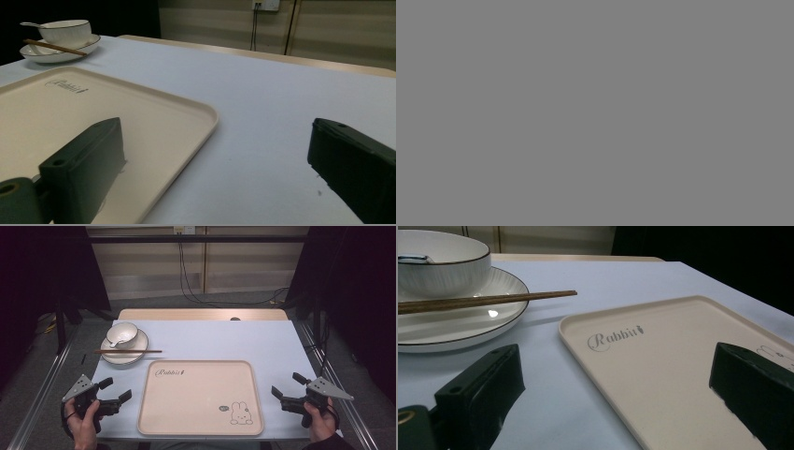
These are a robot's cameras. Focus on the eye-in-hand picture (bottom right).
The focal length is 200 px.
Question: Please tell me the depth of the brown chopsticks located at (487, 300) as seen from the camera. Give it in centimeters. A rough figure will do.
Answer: I'd estimate 22 centimeters.

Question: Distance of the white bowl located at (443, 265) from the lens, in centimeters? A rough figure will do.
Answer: It's 18 centimeters away.

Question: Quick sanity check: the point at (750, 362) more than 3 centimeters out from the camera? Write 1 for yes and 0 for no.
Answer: 1

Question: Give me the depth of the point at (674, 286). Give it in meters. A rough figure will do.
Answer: That's 0.51 meters.

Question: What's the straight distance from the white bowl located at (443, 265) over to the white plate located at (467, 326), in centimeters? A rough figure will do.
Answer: Roughly 7 centimeters.

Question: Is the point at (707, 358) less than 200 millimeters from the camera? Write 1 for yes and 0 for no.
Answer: 0

